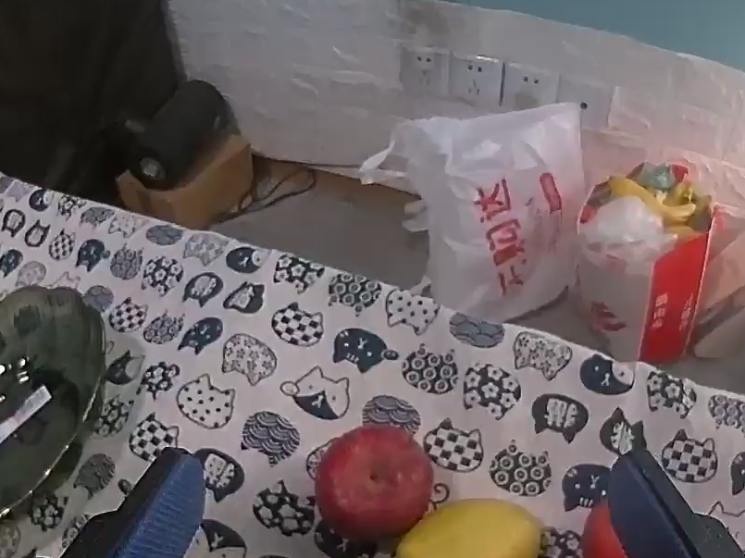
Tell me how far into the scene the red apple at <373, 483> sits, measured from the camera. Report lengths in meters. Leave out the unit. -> 0.305
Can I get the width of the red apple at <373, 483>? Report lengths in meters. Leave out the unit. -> 0.066
